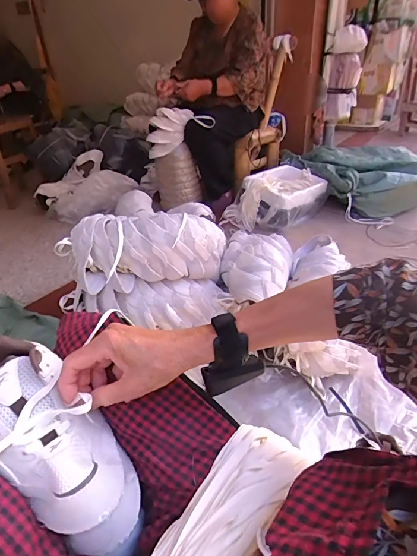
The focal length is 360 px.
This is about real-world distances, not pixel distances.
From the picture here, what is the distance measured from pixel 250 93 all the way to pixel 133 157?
0.662 m

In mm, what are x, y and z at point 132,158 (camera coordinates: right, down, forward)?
(-397, -619, 1889)

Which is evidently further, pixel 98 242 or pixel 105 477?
pixel 98 242

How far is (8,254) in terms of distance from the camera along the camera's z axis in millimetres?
1458

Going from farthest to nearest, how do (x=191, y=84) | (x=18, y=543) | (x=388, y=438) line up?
1. (x=191, y=84)
2. (x=388, y=438)
3. (x=18, y=543)

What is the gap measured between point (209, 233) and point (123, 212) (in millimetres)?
680

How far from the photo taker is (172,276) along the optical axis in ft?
2.761

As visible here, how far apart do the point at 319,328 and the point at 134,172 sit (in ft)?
5.682

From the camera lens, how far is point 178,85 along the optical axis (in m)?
1.549

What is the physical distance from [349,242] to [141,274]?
1.020 m

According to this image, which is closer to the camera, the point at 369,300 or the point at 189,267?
the point at 369,300

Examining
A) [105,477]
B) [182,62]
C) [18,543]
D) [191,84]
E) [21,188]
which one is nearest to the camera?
[18,543]

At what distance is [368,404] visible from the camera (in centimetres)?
88.4

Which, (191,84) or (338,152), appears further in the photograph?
(338,152)

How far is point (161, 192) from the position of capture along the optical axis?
1716 mm

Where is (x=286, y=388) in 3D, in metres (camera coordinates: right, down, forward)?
(0.201, 0.287, 0.940)

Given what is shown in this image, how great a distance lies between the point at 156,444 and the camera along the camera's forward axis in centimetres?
39.4

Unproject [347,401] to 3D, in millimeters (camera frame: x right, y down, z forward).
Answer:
(345, 305, 899)

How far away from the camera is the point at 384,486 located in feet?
0.713

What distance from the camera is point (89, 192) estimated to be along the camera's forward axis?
1.661 m

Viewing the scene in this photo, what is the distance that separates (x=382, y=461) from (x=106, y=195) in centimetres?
163.2

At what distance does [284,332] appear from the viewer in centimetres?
37.9

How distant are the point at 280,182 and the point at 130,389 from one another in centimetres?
153.2
